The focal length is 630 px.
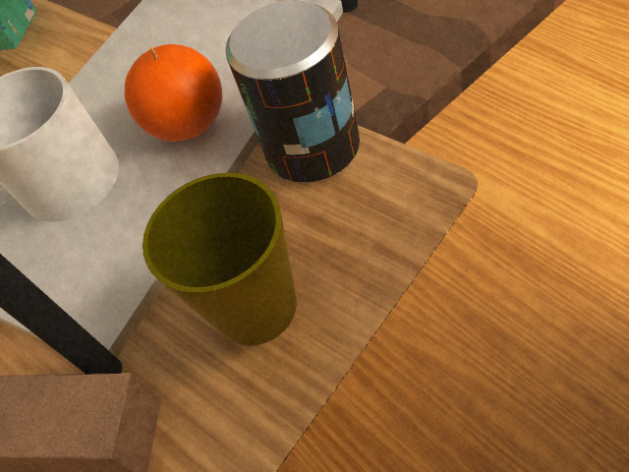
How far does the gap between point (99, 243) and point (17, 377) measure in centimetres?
12.0

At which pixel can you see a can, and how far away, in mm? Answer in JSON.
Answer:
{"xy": [296, 88], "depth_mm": 391}

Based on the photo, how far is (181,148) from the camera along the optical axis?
0.50m

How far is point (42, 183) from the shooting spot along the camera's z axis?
446 mm

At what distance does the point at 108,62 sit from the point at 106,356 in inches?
12.11

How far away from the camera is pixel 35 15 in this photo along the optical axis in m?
0.68

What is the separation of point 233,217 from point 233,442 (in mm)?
134

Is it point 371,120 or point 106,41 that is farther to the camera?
point 106,41

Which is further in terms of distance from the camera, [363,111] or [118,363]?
[363,111]

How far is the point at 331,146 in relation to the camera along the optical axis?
0.44 metres

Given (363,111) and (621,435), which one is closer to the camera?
(363,111)

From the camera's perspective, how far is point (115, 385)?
35.4 cm

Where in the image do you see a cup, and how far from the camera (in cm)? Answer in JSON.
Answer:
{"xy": [221, 248], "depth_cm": 40.6}

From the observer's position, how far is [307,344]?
39.6 centimetres

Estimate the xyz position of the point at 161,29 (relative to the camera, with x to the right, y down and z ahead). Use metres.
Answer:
(-0.144, -0.194, 0.595)

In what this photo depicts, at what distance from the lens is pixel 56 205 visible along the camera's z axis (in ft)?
1.53

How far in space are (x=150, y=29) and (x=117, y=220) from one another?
0.737ft

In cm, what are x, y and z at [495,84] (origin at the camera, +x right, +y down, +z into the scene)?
(42.5, -35.6, 147.7)

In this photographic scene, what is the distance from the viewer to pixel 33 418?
35.3cm
